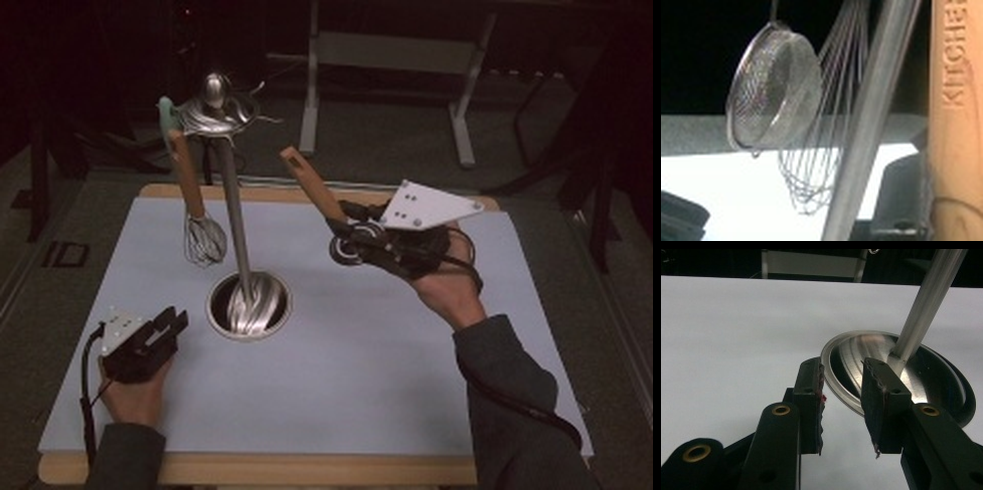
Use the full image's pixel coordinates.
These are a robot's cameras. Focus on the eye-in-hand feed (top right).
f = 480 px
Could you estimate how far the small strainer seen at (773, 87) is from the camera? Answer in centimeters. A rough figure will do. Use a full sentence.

From the viewpoint of this photo, the small strainer seen at (773, 87) is 24 cm away.

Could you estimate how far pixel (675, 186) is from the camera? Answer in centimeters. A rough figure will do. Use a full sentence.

From the viewpoint of this photo, pixel (675, 186) is 51 cm away.

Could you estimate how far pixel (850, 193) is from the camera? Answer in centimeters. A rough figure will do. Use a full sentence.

From the viewpoint of this photo, pixel (850, 193) is 27 cm away.

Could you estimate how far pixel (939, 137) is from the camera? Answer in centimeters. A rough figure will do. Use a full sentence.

From the viewpoint of this photo, pixel (939, 137) is 10 cm away.

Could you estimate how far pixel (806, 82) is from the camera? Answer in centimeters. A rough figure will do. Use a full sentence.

From the viewpoint of this photo, pixel (806, 82) is 27 cm away.

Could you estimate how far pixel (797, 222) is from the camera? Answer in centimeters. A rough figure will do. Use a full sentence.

From the viewpoint of this photo, pixel (797, 222) is 49 cm away.

